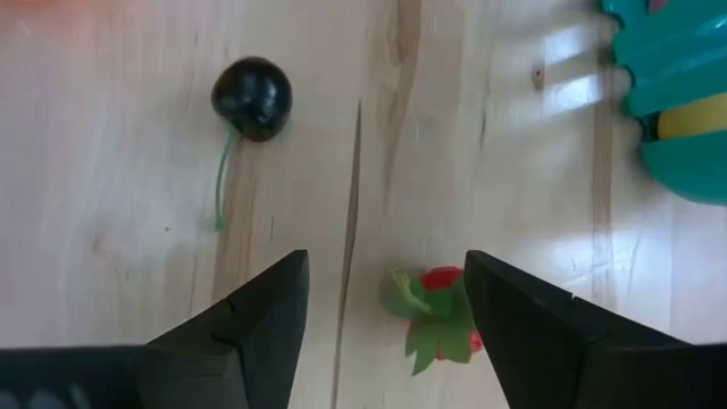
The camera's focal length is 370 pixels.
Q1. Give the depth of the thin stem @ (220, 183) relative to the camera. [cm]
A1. 12.4 centimeters

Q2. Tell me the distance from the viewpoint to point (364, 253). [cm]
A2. 13.9 centimeters

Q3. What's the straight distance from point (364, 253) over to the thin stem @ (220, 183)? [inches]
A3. 2.2 inches

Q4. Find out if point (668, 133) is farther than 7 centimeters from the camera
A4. yes

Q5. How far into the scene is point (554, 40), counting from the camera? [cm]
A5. 17.7 centimeters

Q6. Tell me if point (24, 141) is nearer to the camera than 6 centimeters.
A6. no

